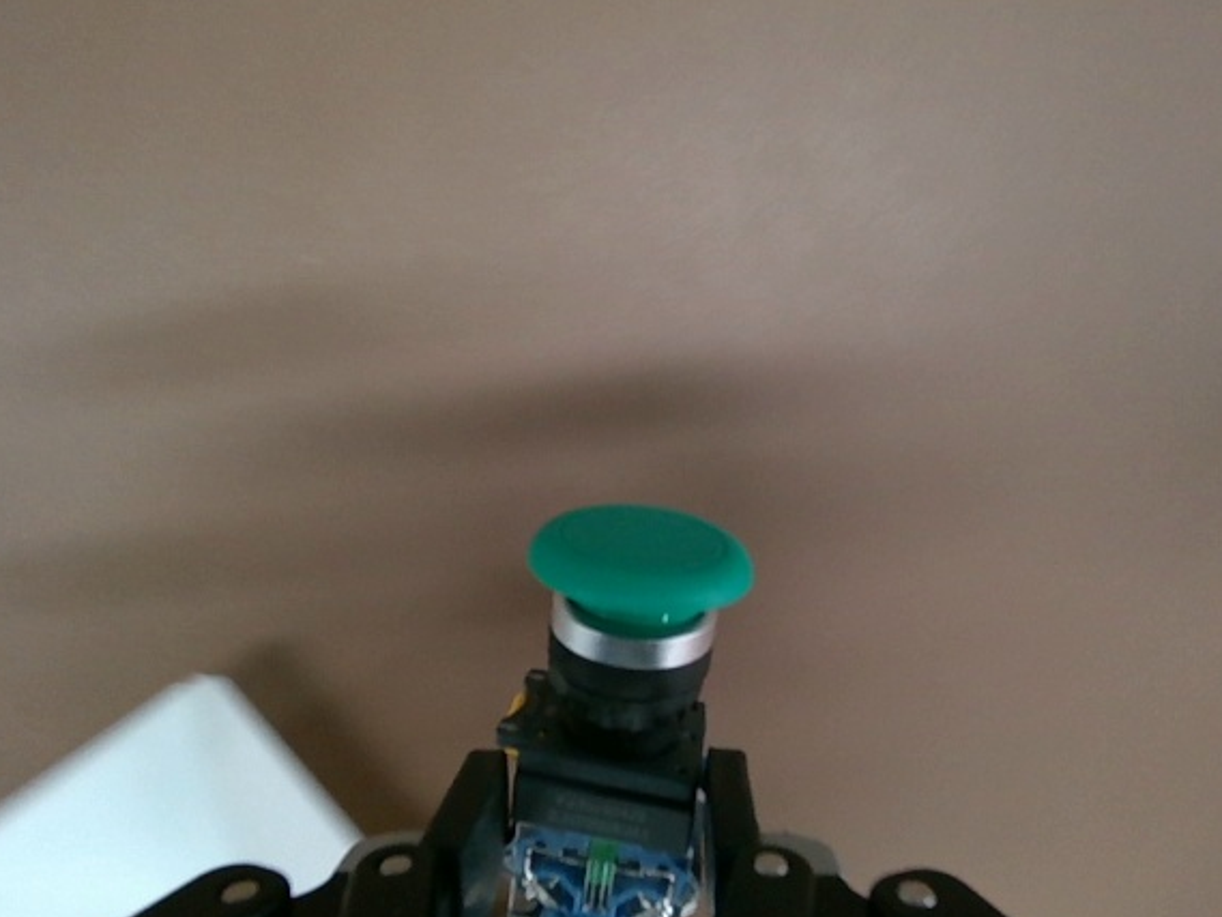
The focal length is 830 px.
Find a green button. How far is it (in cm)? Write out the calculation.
Position in the image: (643, 570)
Edges: (533, 570), (752, 570)
Size in the image = 752 − 533 = 219 px
Actual size ≈ 3.9 cm
Distance from the camera = focal length × actual size / size in the image = 830 × 3.9 / 219 = 14.8 cm
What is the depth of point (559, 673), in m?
0.150
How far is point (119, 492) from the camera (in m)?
0.393
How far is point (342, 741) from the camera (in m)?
0.421
